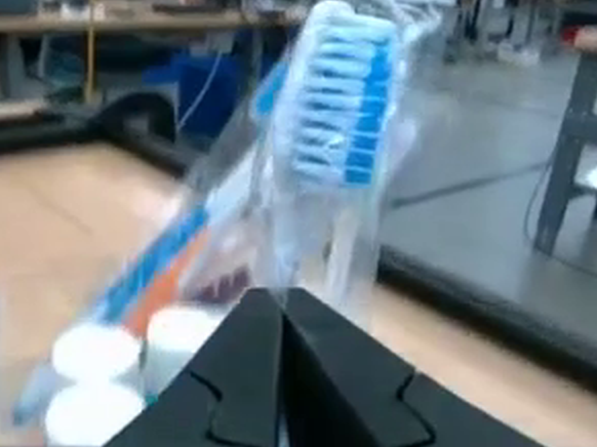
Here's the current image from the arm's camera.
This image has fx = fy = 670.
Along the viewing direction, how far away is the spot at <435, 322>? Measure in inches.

Looking through the camera, the spot at <435, 322> is about 15.5 in away.

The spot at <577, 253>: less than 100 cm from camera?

No.

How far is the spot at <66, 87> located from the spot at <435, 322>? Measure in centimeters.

The spot at <435, 322> lies at a distance from the spot at <66, 87> of about 287.4 cm.

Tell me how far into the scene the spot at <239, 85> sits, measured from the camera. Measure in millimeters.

The depth of the spot at <239, 85> is 3094 mm.

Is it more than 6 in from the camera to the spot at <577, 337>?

Yes.

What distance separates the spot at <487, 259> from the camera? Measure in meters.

From the viewpoint of this photo, the spot at <487, 259> is 2.539 m away.

